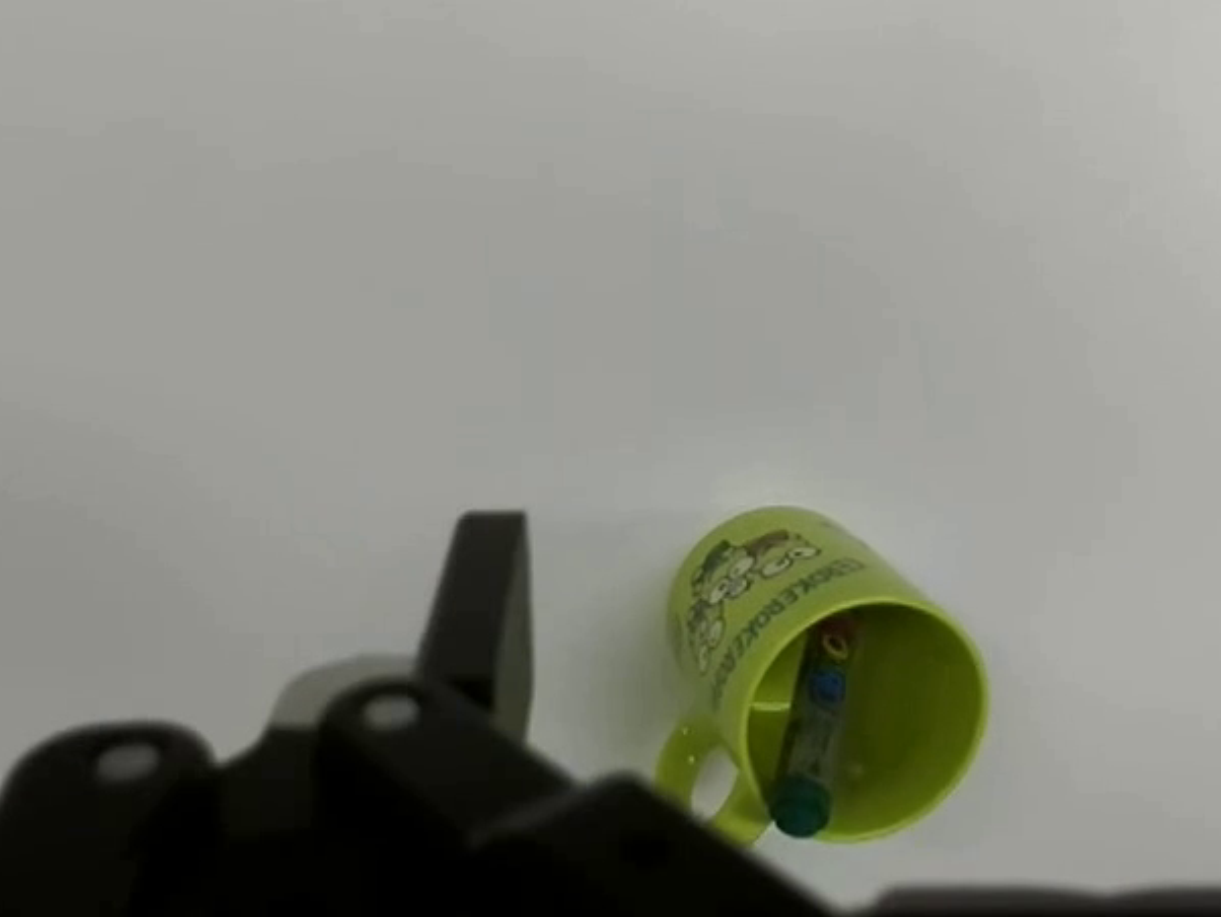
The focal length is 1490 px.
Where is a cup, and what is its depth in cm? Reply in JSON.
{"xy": [781, 575], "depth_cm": 49.0}
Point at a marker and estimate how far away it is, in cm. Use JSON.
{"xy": [800, 798], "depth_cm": 45.6}
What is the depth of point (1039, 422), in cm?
57.0
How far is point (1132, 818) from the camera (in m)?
0.629
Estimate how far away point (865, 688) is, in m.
0.534
